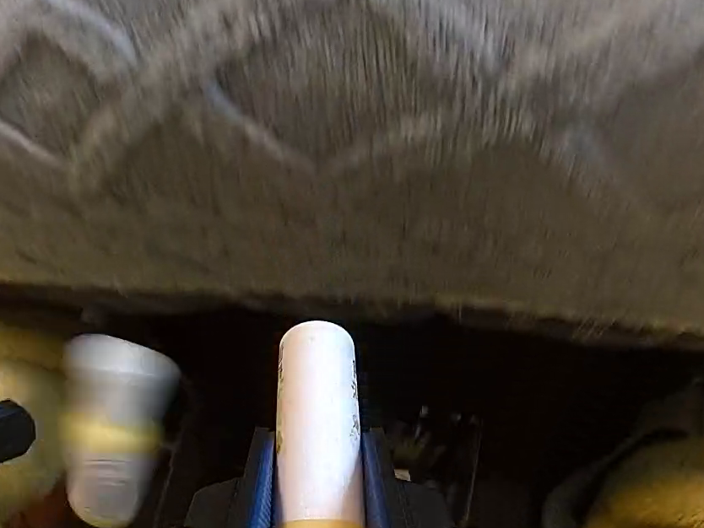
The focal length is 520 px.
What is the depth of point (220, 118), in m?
0.140
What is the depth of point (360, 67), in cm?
11.7
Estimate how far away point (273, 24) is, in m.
0.115
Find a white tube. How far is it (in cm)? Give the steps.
Location: (319, 415)
Endpoints: (276, 459), (361, 459)
Size in pixels = 361 - 276 = 85 px
Actual size ~ 1.8 cm
Depth = focal length * actual size / size in pixels = 520 * 1.8 / 85 = 11.0 cm
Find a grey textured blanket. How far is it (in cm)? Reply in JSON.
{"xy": [357, 61], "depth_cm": 11.6}
